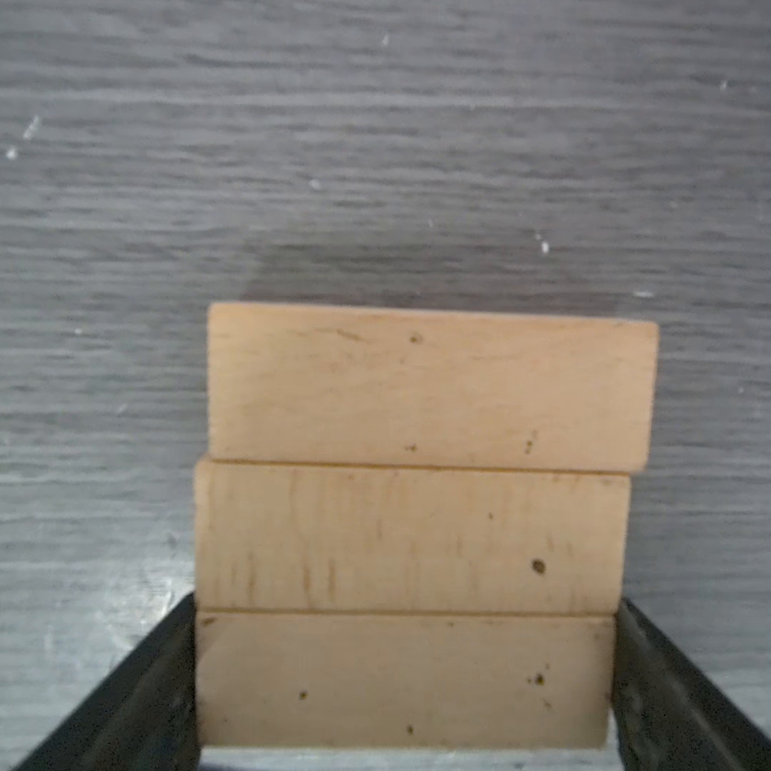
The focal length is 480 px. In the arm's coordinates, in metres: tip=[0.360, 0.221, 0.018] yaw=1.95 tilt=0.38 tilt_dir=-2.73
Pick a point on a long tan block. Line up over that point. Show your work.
Long tan block: pixel (358, 386)
Spot straight below the gripper: (418, 618)
Gap right in the picture ~ -0.009 m
Gap up in the picture ~ 0.047 m
Picture right, in the arm's axes = (cos(yaw), sin(yaw)) = (cos(1.95), sin(1.95)) = (-0.370, 0.929)
Picture up, in the arm's axes = (-sin(yaw), cos(yaw)) = (-0.929, -0.370)
Move = gap right * picture right + gap up * picture up = -0.009 * (-0.370, 0.929) + 0.047 * (-0.929, -0.370) = (-0.040, -0.026) m
New position = tip + move = (0.360, 0.221) + (-0.040, -0.026) = (0.320, 0.195) m
Length of the move = sqrt((-0.040)**2 + (-0.026)**2) = 0.048 m
Lined up already (within 0.02 m)? 0.048 >= 0.02, so no
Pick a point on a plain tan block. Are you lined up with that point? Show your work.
Plain tan block: pixel (311, 537)
Spot straight below the gripper: (418, 618)
Gap right in the picture ~ -0.016 m
Gap up in the picture ~ 0.024 m
Picture right, in the arm's axes = (cos(yaw), sin(yaw)) = (cos(1.95), sin(1.95)) = (-0.370, 0.929)
Picture up, in the arm's axes = (-sin(yaw), cos(yaw)) = (-0.929, -0.370)
Move = gap right * picture right + gap up * picture up = -0.016 * (-0.370, 0.929) + 0.024 * (-0.929, -0.370) = (-0.016, -0.024) m
New position = tip + move = (0.360, 0.221) + (-0.016, -0.024) = (0.344, 0.197) m
Length of the move = sqrt((-0.016)**2 + (-0.024)**2) = 0.029 m
Lined up (within 0.02 m)? 0.029 >= 0.02, so no
